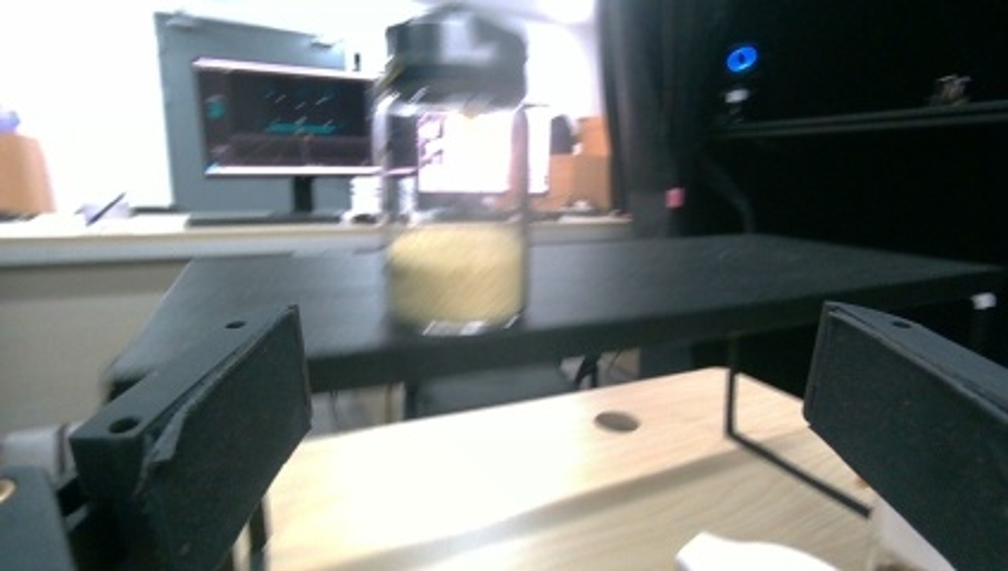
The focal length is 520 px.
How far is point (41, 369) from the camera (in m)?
1.26
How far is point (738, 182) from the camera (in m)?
1.56
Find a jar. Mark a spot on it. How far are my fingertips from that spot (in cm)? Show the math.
Where the fingertips would meet: pixel (548, 319), depth ≈ 11.4 cm
Jar: pixel (450, 122), depth ≈ 17.3 cm
Ahead = object depth - fingertip depth = 17.3 - 11.4 = 5.9 cm
Right of the fingertips ≈ -2.8 cm
Down from the fingertips ≈ -6.2 cm
Total distance = sqrt(ahead^2 + right^2 + down^2) = sqrt(5.9^2 + (-2.8)^2 + (-6.2)^2) = 9.0 cm
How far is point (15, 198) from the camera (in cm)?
332.1
